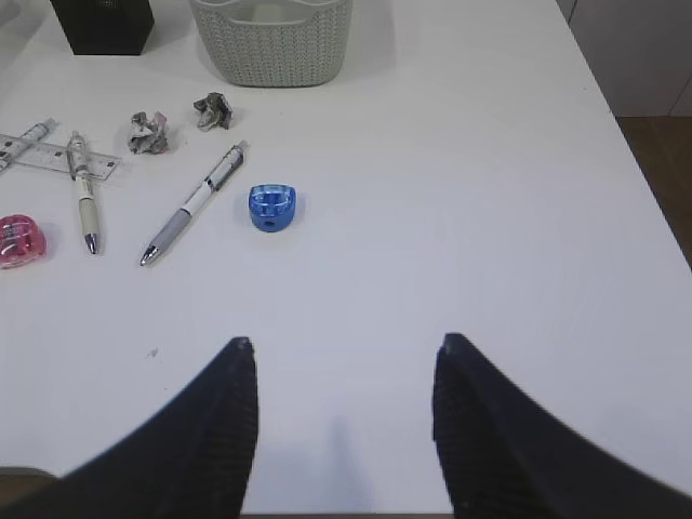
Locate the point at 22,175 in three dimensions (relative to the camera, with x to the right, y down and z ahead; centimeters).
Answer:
(-28.0, -5.4, 46.0)

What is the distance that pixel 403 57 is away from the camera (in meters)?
0.57

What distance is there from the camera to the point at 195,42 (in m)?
0.59

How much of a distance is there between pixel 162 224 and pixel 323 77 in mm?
224

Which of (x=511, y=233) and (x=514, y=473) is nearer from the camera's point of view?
(x=514, y=473)

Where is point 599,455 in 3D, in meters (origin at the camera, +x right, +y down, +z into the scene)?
(0.035, 0.030, 0.074)

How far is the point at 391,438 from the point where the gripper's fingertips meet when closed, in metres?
0.23

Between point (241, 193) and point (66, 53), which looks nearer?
point (241, 193)

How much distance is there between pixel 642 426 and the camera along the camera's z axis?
1.080 ft

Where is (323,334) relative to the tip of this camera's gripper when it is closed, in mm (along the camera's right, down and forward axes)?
(-15, 41, 247)

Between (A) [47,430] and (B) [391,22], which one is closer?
(A) [47,430]

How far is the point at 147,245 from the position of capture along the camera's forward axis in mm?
415

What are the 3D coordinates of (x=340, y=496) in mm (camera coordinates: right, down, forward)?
(-4, 148, 305)

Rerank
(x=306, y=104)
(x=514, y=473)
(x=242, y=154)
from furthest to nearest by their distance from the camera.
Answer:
1. (x=306, y=104)
2. (x=242, y=154)
3. (x=514, y=473)

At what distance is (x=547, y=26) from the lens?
2.001 feet

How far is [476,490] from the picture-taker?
0.09 metres

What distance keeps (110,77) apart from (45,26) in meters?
0.14

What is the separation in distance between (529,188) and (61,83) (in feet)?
1.54

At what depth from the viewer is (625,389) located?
344mm

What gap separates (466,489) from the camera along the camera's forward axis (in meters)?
0.10

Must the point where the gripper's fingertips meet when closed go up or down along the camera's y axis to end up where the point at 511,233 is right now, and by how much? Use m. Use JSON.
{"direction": "up", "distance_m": 0.030}

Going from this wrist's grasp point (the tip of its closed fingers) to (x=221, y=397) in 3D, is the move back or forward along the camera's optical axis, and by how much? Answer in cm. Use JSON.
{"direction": "back", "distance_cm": 3.3}

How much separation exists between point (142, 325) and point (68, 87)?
30.6 cm

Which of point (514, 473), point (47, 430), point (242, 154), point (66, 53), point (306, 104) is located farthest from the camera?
point (66, 53)

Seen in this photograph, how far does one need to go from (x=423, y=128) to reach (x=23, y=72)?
0.42 meters

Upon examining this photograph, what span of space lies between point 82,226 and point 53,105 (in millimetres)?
180

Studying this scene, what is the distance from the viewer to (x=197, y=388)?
0.09m
